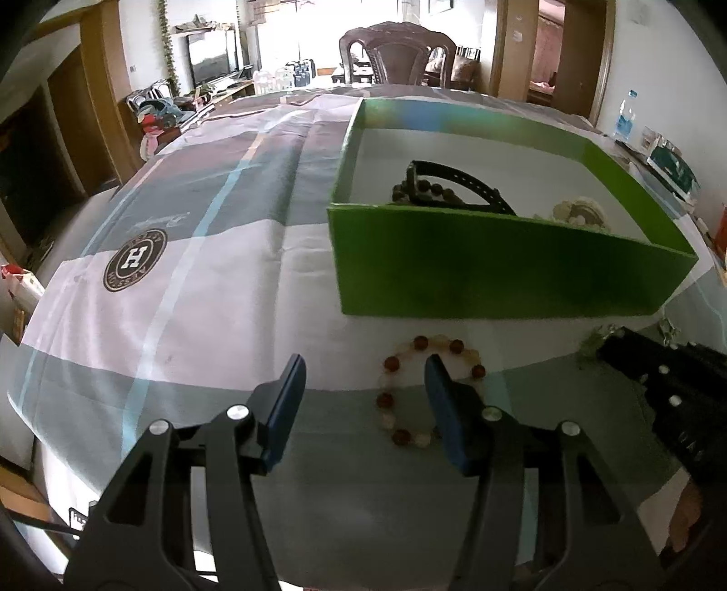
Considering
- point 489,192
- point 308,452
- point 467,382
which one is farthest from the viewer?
point 489,192

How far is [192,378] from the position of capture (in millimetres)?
132

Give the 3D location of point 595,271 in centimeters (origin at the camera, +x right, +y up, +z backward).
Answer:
(12.7, 1.0, -11.5)

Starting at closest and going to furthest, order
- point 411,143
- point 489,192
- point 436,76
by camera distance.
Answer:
point 489,192
point 411,143
point 436,76

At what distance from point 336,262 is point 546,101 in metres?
4.64

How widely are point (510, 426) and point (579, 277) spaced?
0.10 meters

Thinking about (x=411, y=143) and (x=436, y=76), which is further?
(x=436, y=76)

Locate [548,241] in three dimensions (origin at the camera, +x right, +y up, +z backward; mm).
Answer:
(82, 21, -104)

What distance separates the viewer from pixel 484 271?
0.12m

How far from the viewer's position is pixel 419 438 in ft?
0.38

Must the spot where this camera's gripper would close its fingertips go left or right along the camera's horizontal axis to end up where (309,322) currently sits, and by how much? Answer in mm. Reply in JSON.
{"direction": "left", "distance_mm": 31}

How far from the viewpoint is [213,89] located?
2.69 meters

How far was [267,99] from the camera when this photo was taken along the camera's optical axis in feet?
1.78

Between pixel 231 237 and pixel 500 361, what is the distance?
21.2 centimetres

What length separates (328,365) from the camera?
140 millimetres

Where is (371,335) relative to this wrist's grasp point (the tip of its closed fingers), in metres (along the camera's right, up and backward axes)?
(0.004, 0.009, -0.020)

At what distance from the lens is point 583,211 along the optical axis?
0.18 metres

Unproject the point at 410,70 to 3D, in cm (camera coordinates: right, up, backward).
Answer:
(17.6, 83.8, -82.4)

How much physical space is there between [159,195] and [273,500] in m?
0.36

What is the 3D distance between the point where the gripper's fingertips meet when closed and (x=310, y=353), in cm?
3.1

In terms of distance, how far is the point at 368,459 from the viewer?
0.357 ft

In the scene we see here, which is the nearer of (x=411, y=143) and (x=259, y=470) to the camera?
(x=259, y=470)

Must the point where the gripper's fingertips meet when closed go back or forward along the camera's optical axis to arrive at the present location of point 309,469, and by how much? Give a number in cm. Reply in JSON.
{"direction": "back", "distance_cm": 2.5}

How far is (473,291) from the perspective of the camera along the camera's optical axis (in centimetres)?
13.4

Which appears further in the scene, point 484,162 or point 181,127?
point 181,127

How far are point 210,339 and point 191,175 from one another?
271 mm

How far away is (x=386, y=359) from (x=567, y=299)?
4.50 inches
